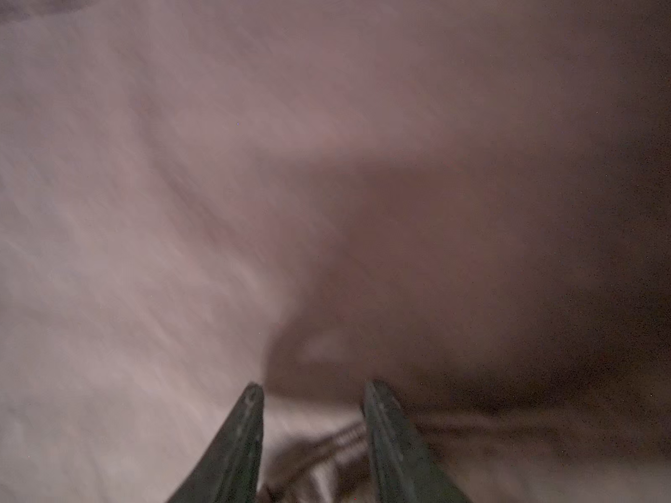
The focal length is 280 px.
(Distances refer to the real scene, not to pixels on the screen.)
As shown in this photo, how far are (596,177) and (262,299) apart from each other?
105 mm

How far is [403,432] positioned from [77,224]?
13.7 cm

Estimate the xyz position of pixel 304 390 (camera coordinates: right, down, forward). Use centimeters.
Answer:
(-1.2, 4.9, 10.5)

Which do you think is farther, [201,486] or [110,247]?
[110,247]

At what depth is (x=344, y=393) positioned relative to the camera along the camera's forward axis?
10.3 cm

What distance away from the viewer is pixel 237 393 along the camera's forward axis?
107mm

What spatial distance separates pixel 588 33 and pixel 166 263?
144mm

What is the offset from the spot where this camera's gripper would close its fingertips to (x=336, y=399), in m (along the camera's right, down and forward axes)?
(0.009, 0.001, 0.009)

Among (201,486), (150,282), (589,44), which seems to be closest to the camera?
(201,486)

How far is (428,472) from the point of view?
63mm

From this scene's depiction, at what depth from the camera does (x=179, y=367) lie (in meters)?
0.107

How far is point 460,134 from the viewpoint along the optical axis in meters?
0.087

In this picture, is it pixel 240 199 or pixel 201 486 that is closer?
pixel 201 486

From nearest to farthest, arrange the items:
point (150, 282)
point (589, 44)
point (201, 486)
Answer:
1. point (201, 486)
2. point (589, 44)
3. point (150, 282)

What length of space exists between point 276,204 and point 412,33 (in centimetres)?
6.4

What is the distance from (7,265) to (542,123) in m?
0.210

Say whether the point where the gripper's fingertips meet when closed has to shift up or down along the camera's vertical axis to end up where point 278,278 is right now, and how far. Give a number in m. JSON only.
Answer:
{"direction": "up", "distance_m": 0.041}

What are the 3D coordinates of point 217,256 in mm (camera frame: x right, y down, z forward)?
(-44, 2, 100)

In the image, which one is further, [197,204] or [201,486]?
[197,204]

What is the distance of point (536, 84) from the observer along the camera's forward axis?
0.082m

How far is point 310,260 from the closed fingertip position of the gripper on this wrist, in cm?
4.7

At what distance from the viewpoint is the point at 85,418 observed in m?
0.116

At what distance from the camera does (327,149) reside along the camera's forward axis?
0.305 ft

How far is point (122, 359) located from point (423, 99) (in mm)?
145

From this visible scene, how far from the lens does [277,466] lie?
0.109 m

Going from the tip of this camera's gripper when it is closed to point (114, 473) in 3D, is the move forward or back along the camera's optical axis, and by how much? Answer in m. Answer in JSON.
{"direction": "forward", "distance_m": 0.022}

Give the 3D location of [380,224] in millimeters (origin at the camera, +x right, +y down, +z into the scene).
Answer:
(14, -8, 93)
